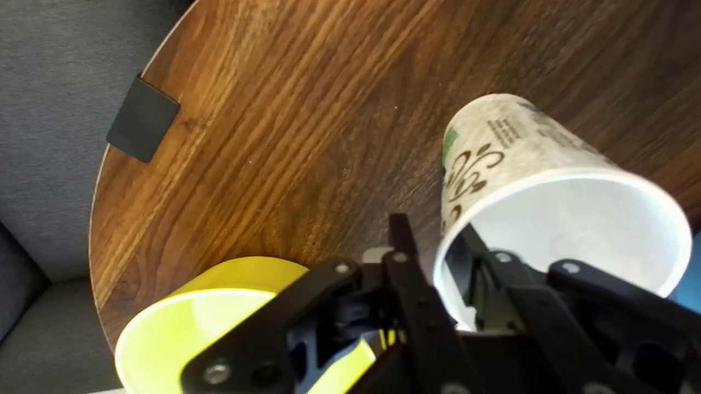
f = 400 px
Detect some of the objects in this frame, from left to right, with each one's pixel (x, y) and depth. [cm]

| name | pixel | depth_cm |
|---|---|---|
| gray sofa | [67, 67] | 89.7 |
| black square piece | [145, 114] | 24.3 |
| yellow cup | [152, 351] | 29.1 |

